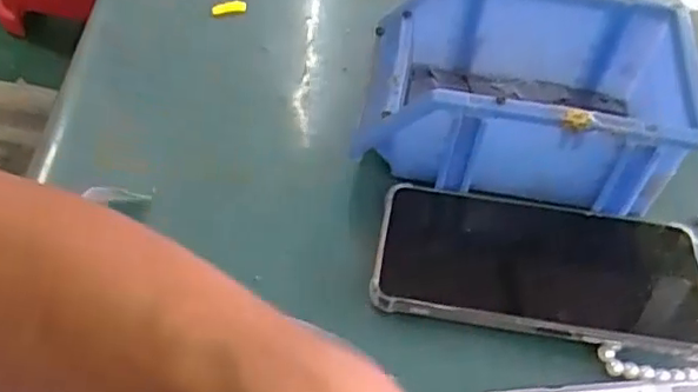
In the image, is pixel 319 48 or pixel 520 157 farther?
pixel 319 48

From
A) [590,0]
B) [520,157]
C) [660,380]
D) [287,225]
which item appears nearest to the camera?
[660,380]

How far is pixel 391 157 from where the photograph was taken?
402mm

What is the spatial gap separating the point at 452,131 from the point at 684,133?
11.3cm

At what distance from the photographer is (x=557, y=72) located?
1.528 ft

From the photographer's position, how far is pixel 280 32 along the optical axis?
50.1 centimetres

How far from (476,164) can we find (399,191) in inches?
1.79

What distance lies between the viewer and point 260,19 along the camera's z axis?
51.4 cm

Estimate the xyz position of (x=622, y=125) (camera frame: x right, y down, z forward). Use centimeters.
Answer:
(13.5, -3.5, 34.8)

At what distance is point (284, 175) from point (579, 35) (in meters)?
0.209

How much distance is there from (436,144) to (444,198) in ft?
0.117

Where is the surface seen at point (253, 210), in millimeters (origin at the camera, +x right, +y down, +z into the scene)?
(-66, 9, 486)

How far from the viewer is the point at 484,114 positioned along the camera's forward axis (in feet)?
1.159

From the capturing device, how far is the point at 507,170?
39.0 cm

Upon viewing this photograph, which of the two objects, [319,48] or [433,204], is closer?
[433,204]

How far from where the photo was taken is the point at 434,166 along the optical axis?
0.403 m

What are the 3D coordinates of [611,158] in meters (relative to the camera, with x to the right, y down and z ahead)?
(0.138, -0.020, 0.372)

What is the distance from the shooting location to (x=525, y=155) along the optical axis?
37.9 cm

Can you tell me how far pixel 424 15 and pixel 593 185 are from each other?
153 millimetres

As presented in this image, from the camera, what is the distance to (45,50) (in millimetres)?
1699

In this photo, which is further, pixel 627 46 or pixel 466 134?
pixel 627 46

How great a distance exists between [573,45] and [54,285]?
0.354m

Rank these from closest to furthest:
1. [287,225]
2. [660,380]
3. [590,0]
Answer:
[660,380] < [590,0] < [287,225]
